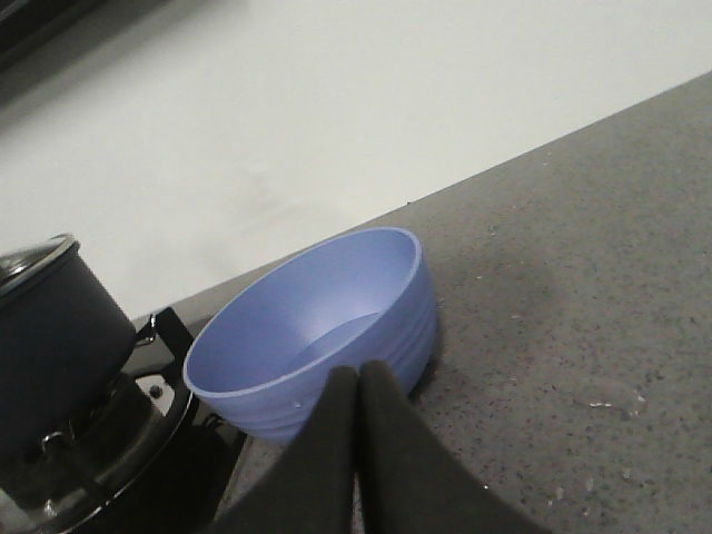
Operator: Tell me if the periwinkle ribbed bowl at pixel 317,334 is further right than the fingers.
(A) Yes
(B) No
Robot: B
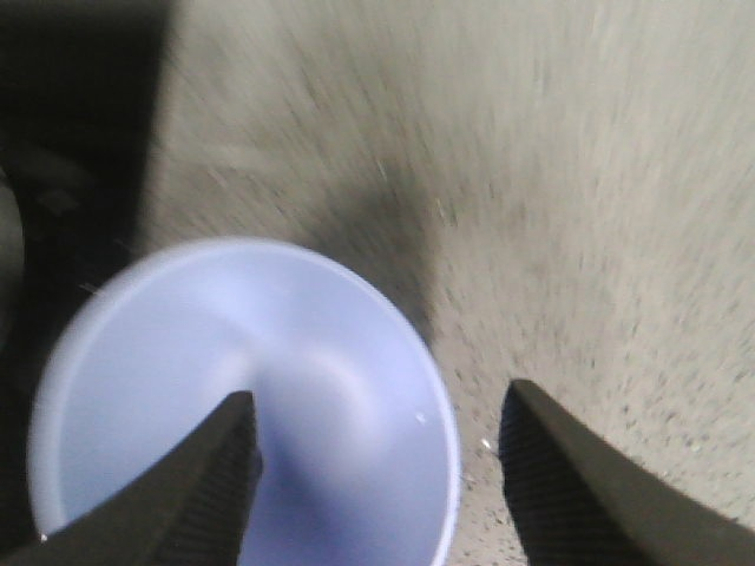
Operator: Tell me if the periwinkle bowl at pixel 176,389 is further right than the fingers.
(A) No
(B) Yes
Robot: A
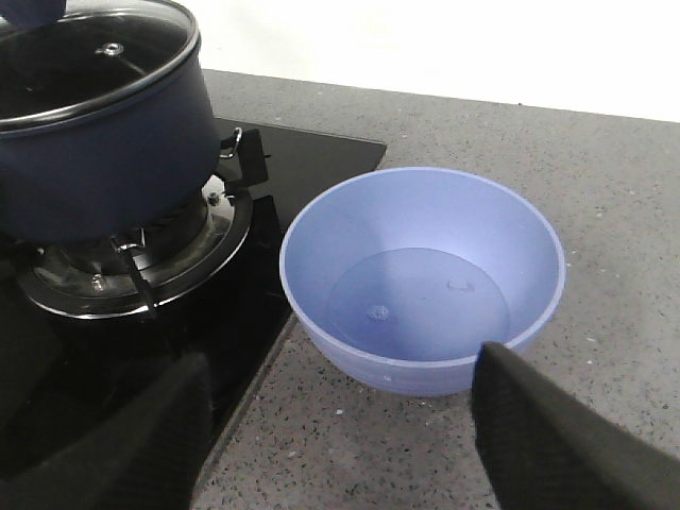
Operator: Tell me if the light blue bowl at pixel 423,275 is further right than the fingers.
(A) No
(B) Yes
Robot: B
